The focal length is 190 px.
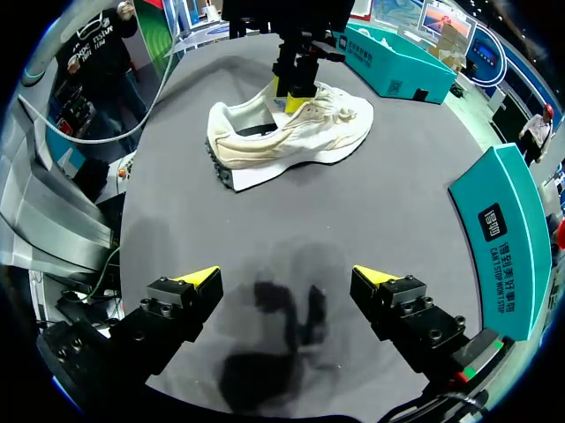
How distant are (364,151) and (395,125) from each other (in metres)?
0.14

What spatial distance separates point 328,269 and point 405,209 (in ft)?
0.52

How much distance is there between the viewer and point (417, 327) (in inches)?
1.75

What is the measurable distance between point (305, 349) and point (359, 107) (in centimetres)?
37.0

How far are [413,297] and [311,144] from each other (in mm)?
218

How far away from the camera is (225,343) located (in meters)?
0.18

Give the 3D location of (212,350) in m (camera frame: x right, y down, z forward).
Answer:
(-0.097, 0.195, 0.174)

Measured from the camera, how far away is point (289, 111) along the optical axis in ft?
0.70

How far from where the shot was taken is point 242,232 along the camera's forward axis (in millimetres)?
247

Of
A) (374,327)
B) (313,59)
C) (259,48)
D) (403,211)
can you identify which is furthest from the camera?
(259,48)

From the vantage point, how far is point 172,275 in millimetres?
217

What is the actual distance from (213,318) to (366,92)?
570mm

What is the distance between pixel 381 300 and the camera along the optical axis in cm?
7.0

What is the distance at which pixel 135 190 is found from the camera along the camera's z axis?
279 mm

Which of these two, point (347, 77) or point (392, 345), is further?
point (347, 77)

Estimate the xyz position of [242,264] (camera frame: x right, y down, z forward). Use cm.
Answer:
(-5.6, 8.1, 22.8)

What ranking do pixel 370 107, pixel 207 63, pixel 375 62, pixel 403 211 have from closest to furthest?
pixel 403 211 → pixel 370 107 → pixel 375 62 → pixel 207 63

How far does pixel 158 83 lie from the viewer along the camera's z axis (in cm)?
205.4

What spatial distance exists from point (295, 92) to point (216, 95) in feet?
1.05

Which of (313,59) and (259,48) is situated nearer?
(313,59)

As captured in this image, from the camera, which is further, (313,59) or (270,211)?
(270,211)

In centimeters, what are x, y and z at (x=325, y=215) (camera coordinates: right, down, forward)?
(5.4, 1.8, 25.6)

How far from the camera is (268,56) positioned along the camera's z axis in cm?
49.9
